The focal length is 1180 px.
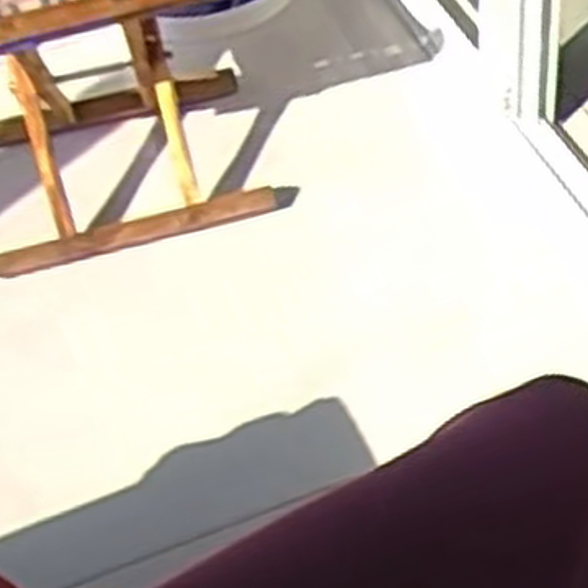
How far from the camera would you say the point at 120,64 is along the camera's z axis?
131.2 centimetres

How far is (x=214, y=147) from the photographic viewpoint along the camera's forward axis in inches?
58.23

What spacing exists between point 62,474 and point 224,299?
9.68 inches

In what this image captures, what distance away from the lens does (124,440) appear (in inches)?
48.05

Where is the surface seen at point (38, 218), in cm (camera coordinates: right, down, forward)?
(-26.9, -7.9, 128.4)

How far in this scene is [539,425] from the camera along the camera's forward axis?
0.519 metres

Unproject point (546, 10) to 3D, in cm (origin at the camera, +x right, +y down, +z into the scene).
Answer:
(27.4, -30.8, 129.0)

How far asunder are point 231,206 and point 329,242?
0.383 ft

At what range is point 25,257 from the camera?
1286mm

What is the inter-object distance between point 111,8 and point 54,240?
28.2 centimetres

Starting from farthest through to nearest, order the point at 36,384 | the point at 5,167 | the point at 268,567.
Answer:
1. the point at 5,167
2. the point at 36,384
3. the point at 268,567

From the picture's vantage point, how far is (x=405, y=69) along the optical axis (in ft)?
4.856

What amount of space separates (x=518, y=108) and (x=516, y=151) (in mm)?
64

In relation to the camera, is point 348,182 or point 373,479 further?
point 348,182

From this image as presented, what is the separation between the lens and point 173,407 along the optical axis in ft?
4.037

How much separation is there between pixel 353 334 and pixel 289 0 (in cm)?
56.7

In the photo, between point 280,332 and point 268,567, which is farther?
point 280,332

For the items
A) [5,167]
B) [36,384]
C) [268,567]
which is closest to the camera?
[268,567]

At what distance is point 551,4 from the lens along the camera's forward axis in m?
1.292

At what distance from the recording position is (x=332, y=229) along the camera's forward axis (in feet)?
4.226

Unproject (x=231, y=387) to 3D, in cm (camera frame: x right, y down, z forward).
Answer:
(-6.5, 9.8, 123.7)

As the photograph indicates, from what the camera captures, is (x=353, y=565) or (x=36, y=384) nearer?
(x=353, y=565)

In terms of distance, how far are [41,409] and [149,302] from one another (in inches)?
6.24
